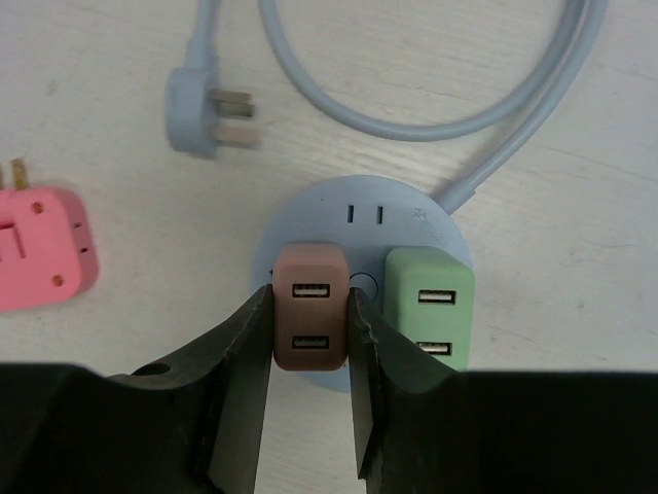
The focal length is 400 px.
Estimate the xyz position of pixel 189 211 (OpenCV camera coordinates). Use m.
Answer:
(-0.071, -0.021, 0.204)

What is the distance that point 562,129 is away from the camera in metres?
0.197

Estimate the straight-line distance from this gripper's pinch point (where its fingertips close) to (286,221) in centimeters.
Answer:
4.1

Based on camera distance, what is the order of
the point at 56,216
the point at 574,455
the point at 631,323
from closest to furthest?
1. the point at 574,455
2. the point at 56,216
3. the point at 631,323

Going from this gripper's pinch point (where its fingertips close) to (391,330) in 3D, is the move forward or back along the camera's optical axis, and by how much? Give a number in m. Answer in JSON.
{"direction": "back", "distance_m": 0.048}

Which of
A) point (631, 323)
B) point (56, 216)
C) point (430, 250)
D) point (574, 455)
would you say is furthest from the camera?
point (631, 323)

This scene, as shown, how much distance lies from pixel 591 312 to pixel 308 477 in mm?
178

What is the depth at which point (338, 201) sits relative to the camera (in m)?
0.172

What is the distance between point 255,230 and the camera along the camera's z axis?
205mm

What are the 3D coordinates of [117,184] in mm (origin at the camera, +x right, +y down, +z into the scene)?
(-107, -35, 203)

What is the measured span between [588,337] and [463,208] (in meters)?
0.098

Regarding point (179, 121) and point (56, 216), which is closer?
point (179, 121)

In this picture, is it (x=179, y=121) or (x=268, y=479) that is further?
(x=268, y=479)

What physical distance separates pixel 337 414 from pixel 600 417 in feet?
0.665

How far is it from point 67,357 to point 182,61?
16.7 cm

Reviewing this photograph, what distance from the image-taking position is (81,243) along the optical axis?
0.646ft

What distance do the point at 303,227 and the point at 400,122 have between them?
7.4cm

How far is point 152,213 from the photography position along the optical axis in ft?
0.671

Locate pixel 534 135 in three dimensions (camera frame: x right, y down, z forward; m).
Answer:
(0.101, -0.058, 0.197)

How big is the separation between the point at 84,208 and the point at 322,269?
14.6 centimetres

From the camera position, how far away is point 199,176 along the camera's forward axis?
20.2cm

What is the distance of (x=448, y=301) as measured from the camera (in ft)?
0.458

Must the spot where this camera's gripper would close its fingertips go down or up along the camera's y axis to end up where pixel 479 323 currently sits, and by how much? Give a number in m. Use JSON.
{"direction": "down", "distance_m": 0.021}

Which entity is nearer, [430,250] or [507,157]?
[430,250]

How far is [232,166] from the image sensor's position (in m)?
0.201

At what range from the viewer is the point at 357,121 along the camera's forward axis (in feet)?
0.641

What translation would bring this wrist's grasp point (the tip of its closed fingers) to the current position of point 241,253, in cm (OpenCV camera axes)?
(-3.9, -1.6, 5.8)
